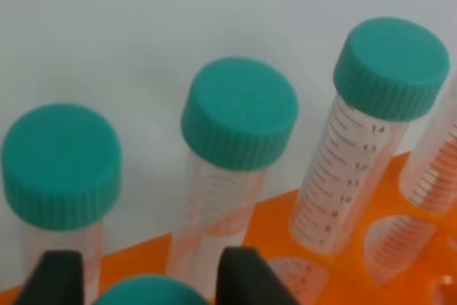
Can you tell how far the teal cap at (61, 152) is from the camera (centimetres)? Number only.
13
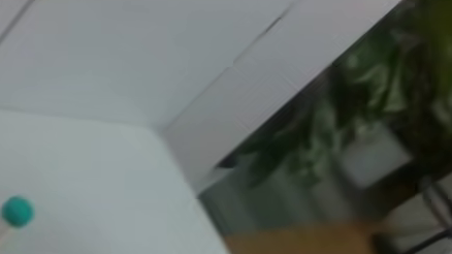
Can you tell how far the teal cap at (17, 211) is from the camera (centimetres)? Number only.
42
